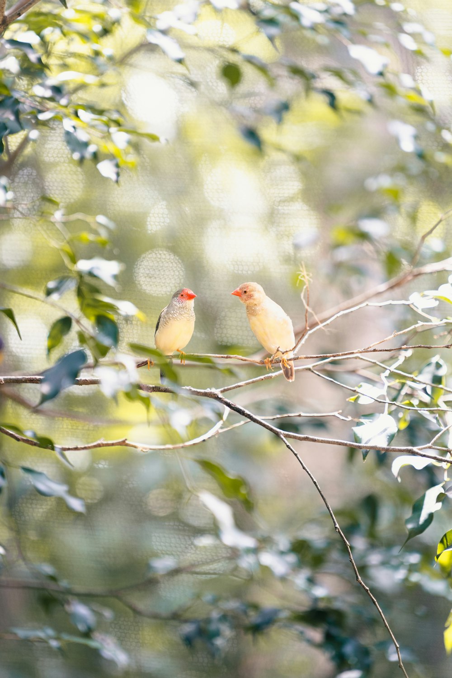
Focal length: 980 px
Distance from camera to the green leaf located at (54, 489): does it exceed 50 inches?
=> no
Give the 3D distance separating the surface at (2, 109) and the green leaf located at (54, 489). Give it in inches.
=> 14.5 inches
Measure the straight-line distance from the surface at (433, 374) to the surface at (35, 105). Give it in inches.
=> 18.8 inches
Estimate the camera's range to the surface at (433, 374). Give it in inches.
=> 38.6 inches
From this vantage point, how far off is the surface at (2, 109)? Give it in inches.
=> 36.9 inches
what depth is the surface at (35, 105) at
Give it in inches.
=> 38.5 inches
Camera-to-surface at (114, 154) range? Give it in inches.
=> 40.3 inches
